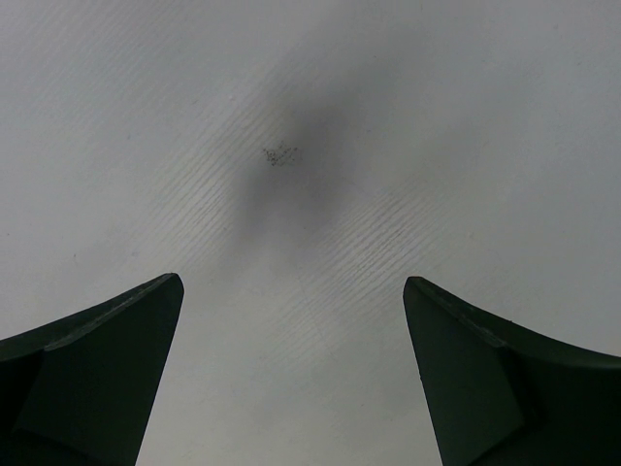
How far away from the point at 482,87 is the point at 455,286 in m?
0.124

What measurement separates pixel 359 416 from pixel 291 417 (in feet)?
0.164

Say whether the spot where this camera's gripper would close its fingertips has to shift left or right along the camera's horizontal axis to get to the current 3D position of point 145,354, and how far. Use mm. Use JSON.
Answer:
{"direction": "left", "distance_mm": 44}

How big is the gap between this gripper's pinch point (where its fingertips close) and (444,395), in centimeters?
6.8

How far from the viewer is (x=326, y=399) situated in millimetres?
274

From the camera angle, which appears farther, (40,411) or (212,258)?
(212,258)

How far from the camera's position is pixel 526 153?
228 mm

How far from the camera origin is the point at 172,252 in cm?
24.0

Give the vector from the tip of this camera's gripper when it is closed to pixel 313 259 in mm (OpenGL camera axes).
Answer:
(11, 4, -94)

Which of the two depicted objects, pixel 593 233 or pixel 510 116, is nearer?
pixel 510 116

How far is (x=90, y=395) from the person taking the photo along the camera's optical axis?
8.8 cm

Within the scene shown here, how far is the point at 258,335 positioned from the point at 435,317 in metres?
0.165

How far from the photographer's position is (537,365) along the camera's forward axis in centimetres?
6.5

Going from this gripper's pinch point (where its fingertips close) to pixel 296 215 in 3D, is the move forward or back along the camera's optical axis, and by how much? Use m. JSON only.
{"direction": "forward", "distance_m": 0.086}

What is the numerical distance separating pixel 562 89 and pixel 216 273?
0.770 ft

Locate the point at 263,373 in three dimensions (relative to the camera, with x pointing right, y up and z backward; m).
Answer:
(-0.030, -0.094, -0.266)

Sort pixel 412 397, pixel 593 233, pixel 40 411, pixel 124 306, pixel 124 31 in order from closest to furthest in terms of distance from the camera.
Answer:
1. pixel 40 411
2. pixel 124 306
3. pixel 124 31
4. pixel 593 233
5. pixel 412 397

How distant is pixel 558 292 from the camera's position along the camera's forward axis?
0.255m

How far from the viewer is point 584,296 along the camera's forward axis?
0.257 m

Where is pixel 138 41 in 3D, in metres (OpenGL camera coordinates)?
(-0.092, 0.109, -0.206)

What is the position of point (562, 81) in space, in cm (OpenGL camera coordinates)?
(14.8, 9.1, -21.6)

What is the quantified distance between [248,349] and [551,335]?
8.37 inches

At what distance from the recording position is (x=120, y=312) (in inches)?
4.04

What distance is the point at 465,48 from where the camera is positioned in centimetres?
21.1

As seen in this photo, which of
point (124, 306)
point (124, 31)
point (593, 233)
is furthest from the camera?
point (593, 233)

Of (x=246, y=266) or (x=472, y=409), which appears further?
(x=246, y=266)

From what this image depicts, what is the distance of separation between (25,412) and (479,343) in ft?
0.302
